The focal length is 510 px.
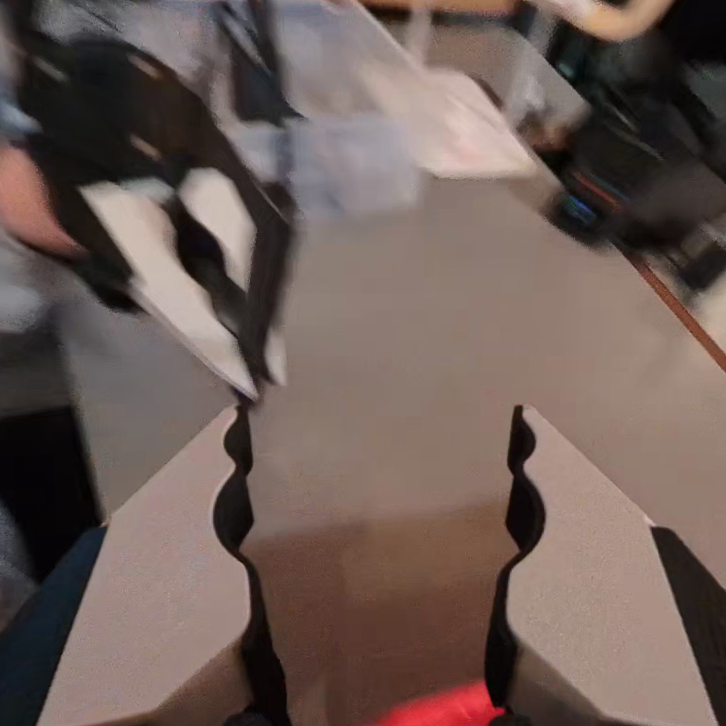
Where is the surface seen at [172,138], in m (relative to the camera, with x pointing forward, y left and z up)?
(0.259, 0.087, 0.097)

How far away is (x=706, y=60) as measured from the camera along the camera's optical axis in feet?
7.489

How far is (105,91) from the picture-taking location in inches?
9.87

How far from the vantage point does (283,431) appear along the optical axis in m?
0.378

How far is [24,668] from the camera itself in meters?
0.063

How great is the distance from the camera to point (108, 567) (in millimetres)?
79

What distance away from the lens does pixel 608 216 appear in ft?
1.887

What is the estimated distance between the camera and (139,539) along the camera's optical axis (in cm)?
8.5

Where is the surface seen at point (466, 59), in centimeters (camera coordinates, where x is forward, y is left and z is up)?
(84.5, -15.6, 43.2)

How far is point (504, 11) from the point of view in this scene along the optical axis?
939mm

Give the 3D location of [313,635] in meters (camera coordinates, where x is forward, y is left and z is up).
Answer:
(0.287, 0.031, -0.169)

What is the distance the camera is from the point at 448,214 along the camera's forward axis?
0.591 metres
